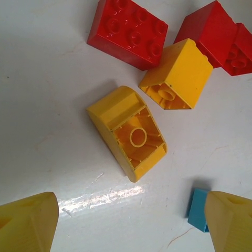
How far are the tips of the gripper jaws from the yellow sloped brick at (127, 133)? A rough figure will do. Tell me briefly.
Around 5 centimetres, I'd say.
